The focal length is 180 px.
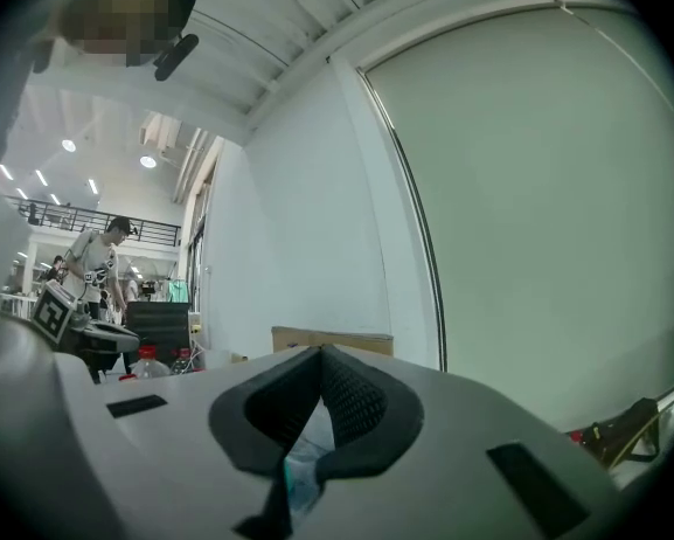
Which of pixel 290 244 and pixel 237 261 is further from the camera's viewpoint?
pixel 237 261

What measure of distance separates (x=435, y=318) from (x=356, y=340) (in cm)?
26.3

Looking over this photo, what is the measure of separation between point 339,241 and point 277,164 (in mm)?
761

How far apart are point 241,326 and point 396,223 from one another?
115.6cm

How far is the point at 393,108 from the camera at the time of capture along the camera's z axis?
69.5 centimetres

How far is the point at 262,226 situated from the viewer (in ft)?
3.309

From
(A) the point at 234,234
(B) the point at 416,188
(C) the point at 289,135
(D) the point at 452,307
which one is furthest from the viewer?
(A) the point at 234,234

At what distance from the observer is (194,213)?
3.871 metres

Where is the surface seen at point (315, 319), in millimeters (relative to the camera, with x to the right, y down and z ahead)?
(-83, 202, 696)

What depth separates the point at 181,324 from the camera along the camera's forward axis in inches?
39.66

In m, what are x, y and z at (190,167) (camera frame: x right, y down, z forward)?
(-3.703, -2.582, 3.197)

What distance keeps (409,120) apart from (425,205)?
1.489ft

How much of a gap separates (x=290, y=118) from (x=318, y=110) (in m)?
0.309

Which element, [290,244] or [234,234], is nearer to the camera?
[290,244]

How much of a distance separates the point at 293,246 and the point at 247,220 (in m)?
0.613

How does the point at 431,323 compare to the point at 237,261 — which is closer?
the point at 431,323

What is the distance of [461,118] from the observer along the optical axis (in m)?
0.511

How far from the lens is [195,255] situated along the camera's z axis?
9.952 feet

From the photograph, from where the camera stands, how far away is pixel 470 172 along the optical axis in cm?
52.1

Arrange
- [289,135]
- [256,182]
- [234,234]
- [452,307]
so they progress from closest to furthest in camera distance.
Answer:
[452,307], [289,135], [256,182], [234,234]

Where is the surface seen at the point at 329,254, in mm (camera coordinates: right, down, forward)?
(-27, -61, 678)

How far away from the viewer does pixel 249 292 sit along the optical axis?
1046 mm

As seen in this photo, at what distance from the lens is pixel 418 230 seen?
1.757 feet
